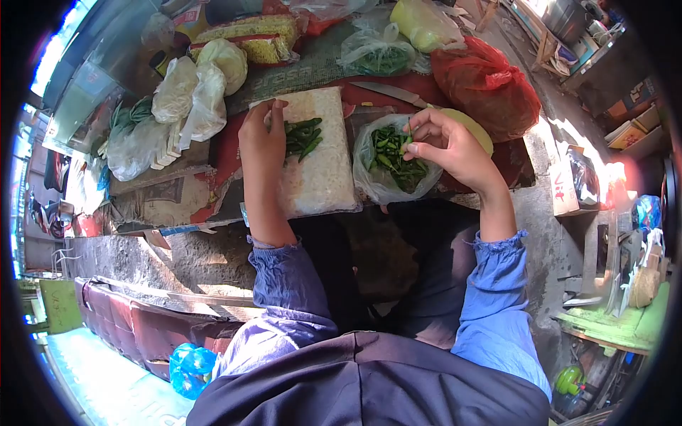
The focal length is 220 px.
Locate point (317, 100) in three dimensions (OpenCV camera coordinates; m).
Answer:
(-0.051, -0.191, 0.352)

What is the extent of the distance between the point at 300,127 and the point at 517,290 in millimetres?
429

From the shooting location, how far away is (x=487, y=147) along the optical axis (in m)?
0.326

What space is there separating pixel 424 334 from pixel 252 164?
16.21 inches

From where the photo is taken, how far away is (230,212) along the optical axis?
0.357 metres

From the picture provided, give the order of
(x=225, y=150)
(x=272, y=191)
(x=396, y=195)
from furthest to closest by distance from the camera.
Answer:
(x=225, y=150) > (x=396, y=195) > (x=272, y=191)

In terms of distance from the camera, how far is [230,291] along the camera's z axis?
0.981 m

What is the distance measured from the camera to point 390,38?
0.351 metres

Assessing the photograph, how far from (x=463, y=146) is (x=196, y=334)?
0.880m

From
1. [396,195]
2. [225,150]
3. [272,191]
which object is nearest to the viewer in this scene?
[272,191]

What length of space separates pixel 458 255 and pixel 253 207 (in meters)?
0.324

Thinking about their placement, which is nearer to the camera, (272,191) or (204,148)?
(272,191)

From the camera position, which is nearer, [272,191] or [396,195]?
[272,191]

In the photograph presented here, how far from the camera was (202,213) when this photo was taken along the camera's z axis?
14.06 inches

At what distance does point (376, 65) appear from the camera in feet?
1.164

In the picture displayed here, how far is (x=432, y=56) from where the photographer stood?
1.215ft

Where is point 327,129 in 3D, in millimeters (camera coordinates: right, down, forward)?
(-31, -129, 343)

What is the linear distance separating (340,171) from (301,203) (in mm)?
78

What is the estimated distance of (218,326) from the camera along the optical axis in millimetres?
559

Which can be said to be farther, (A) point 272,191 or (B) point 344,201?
(B) point 344,201

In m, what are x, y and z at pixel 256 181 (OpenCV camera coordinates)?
(-0.117, -0.035, 0.270)

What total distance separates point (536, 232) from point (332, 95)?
1375 millimetres

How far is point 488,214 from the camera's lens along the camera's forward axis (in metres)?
0.250
